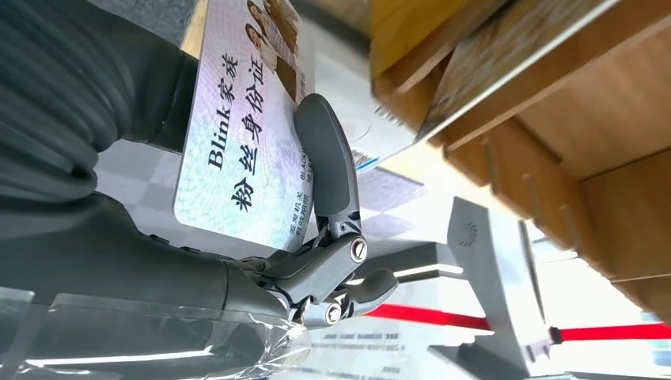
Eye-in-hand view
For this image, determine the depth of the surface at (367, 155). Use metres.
0.224 m
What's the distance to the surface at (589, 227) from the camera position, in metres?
0.153 m
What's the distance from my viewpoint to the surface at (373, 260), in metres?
3.842 m
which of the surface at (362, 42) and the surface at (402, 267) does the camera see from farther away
the surface at (402, 267)
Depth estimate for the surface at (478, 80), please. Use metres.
0.066 m
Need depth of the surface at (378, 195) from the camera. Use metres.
2.243 m
